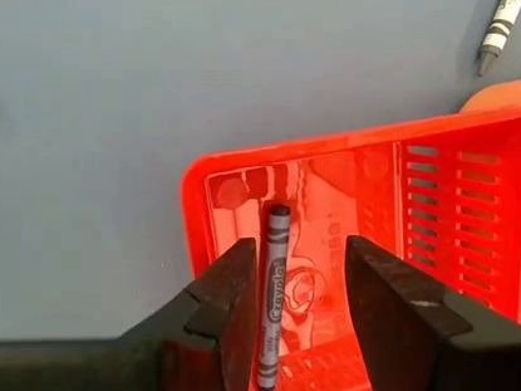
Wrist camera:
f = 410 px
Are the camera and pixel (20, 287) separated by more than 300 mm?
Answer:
no
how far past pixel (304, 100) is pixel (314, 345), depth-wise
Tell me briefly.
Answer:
From the camera, pixel (314, 345) is more distant than pixel (304, 100) by 26 mm.
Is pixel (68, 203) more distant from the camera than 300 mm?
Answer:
no
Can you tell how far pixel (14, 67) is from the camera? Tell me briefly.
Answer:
Along the camera's viewing axis, pixel (14, 67) is 131 mm out.
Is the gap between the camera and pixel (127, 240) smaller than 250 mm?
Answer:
yes
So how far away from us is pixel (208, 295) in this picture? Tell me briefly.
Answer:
The camera sees pixel (208, 295) at a depth of 72 mm.
